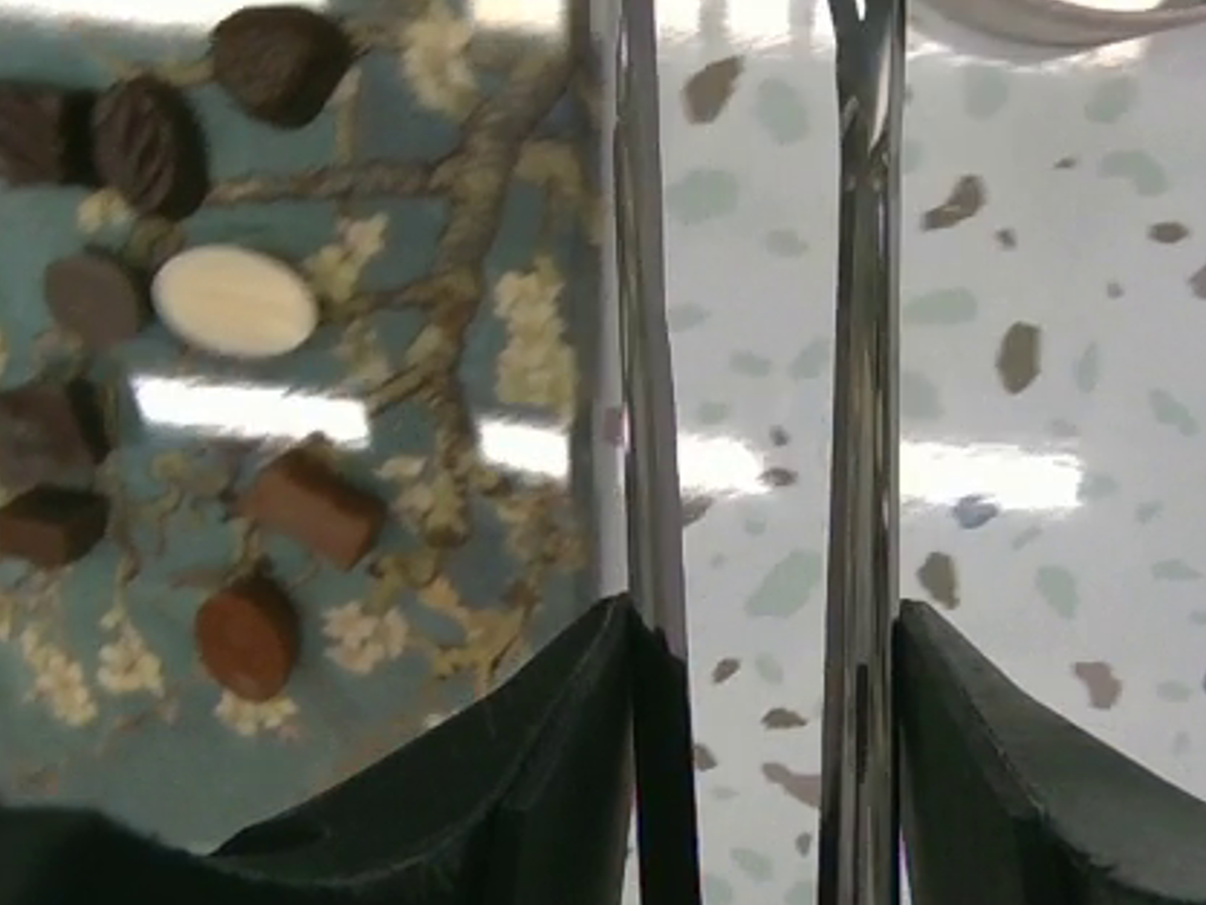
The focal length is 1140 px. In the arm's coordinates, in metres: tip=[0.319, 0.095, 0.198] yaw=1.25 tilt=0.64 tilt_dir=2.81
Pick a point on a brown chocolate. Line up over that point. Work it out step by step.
Brown chocolate: pixel (299, 498)
Going straight down, the gripper lands at: (765, 397)
Gap right in the picture ≈ -0.128 m
Gap up in the picture ≈ -0.024 m
Picture right, in the arm's axes = (cos(yaw), sin(yaw)) = (cos(1.25), sin(1.25)) = (0.315, 0.949)
Picture up, in the arm's axes = (-sin(yaw), cos(yaw)) = (-0.949, 0.315)
Move = gap right × picture right + gap up × picture up = -0.128 × (0.315, 0.949) + (-0.024) × (-0.949, 0.315) = (-0.018, -0.129) m
New position = tip + move = (0.319, 0.095) + (-0.018, -0.129) = (0.301, -0.034) m
Distance to move = √((-0.018)² + (-0.129)²) = 0.130 m
Lined up already (within 0.02 m)? 0.130 ≥ 0.02, so no
